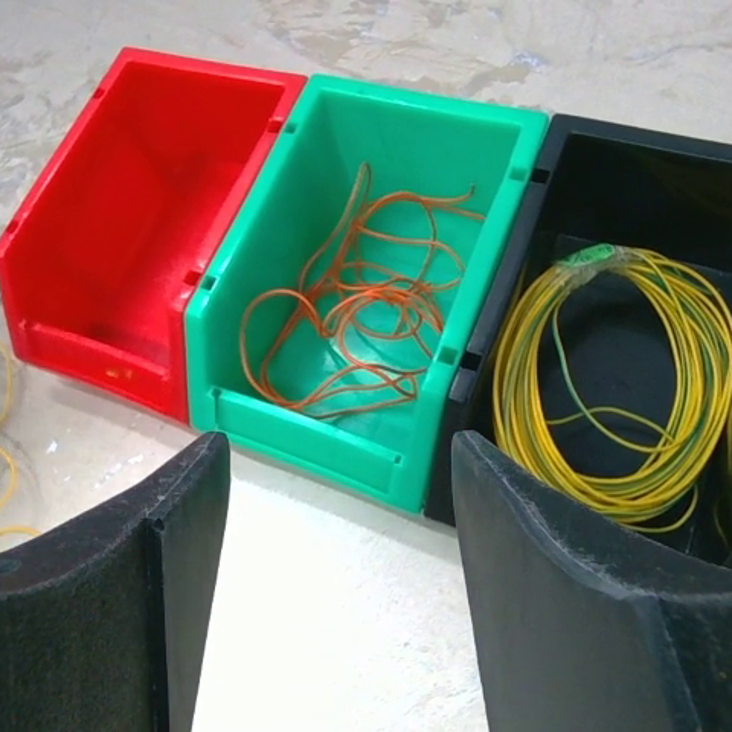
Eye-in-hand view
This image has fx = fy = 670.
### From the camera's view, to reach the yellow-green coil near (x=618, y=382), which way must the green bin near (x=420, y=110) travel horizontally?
right

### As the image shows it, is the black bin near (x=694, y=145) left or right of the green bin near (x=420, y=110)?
right

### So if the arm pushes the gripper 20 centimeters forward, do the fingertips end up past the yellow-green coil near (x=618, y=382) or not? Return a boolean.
True

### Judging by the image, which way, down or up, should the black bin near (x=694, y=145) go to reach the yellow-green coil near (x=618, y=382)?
down

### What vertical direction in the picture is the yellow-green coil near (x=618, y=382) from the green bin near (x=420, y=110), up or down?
down

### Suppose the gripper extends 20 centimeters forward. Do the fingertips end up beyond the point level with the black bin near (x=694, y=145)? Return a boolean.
True

